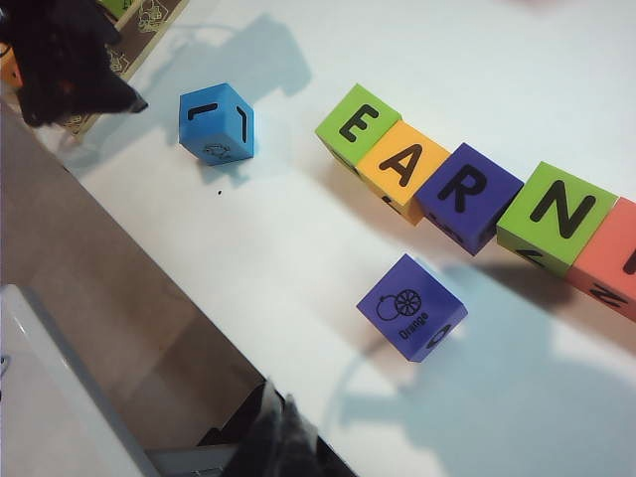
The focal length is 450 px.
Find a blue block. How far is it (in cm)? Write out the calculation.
Location: (215, 116)
Endpoints: (216, 85), (216, 164)
Apparent span = 164 - 85 = 79 px
True span ≈ 7.7 cm
Distance from the camera = focal length · true span / apparent span = 450 · 7.7 / 79 = 43.9 cm
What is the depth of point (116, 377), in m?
1.498
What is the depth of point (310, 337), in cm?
38.4
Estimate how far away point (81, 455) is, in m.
0.444
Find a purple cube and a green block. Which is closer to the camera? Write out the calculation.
Purple cube: at (464, 198), depth ≈ 31.3 cm
Green block: at (361, 118), depth ≈ 35.7 cm
Comparison: 31.3 < 35.7
Closer: purple cube
